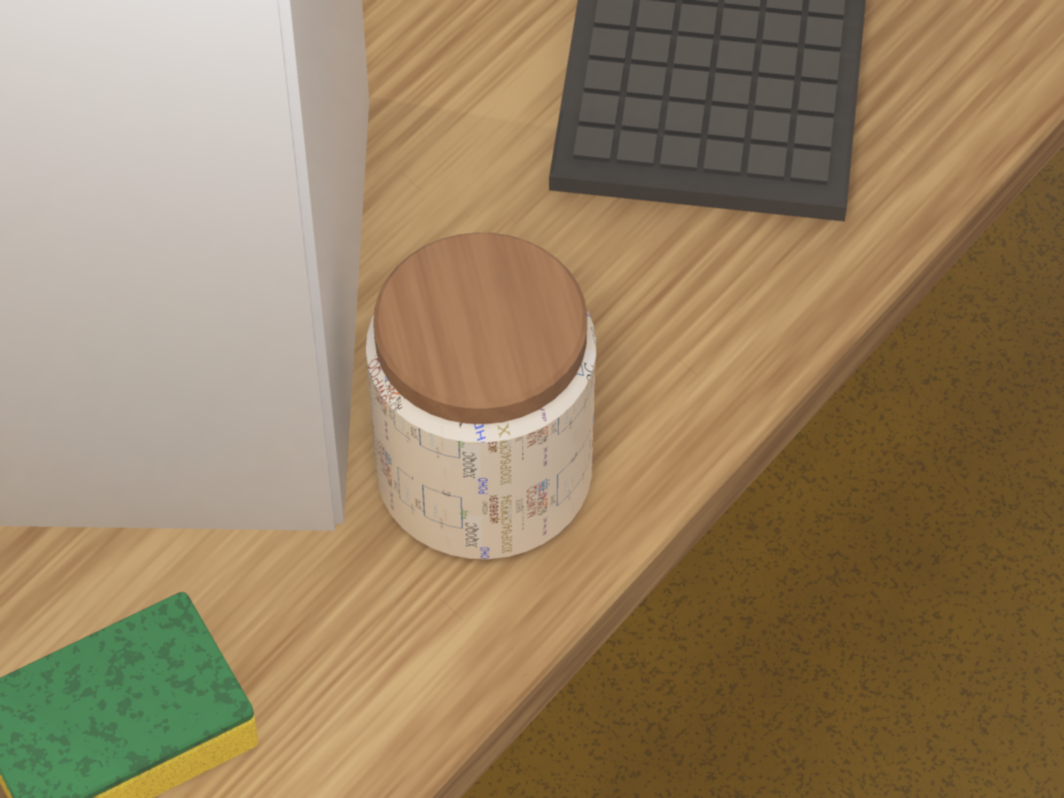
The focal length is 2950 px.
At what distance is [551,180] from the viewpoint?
4.231ft

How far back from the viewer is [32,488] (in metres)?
1.179

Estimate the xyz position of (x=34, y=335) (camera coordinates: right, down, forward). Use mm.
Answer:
(-184, -23, 1089)

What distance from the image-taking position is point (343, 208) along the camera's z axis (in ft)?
3.868

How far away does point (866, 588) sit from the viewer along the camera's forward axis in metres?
1.899

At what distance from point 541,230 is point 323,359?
0.682 feet

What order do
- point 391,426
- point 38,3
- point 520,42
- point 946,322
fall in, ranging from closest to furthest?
point 38,3
point 391,426
point 520,42
point 946,322

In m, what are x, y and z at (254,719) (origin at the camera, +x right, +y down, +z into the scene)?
(-0.106, 0.123, 1.133)

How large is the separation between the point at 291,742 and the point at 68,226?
237mm

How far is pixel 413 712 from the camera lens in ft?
3.797

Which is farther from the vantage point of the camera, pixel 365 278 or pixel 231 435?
pixel 365 278

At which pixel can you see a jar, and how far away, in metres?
(481,395), 1.103 metres

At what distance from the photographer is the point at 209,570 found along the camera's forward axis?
1.193 m

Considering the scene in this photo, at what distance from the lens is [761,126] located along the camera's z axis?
51.04 inches

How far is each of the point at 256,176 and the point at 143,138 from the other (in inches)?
1.63

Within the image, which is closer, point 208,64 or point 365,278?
point 208,64

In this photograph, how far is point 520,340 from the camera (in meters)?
1.117

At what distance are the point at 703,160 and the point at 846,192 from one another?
6.4 centimetres
